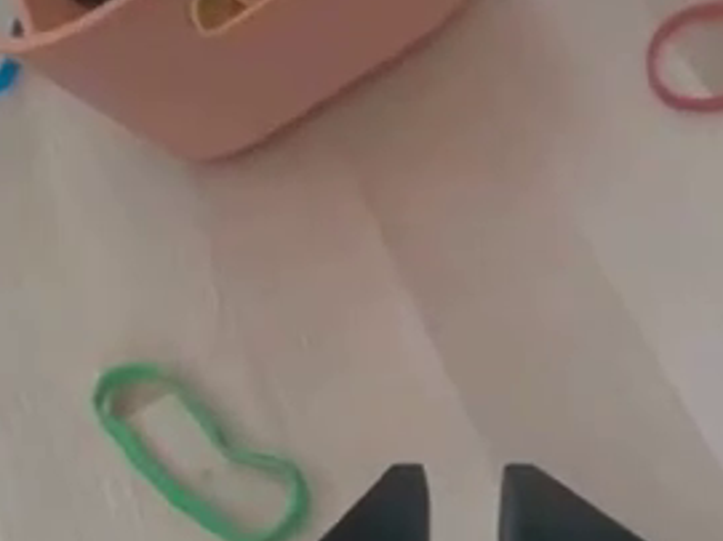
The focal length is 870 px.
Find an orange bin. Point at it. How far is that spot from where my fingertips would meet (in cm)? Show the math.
Where the fingertips would meet: at (463, 529), depth ≈ 10.9 cm
Orange bin: at (206, 89), depth ≈ 23.0 cm
Ahead = object depth − fingertip depth = 23.0 − 10.9 = 12.1 cm
Right of the fingertips ≈ -5.6 cm
Down from the fingertips ≈ -9.6 cm
Total distance = √(ahead² + right² + down²) = √(12.1² + (-5.6)² + (-9.6)²) = 16.4 cm
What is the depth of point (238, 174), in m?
0.267
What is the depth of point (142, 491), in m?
0.245
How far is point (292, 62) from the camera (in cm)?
23.4
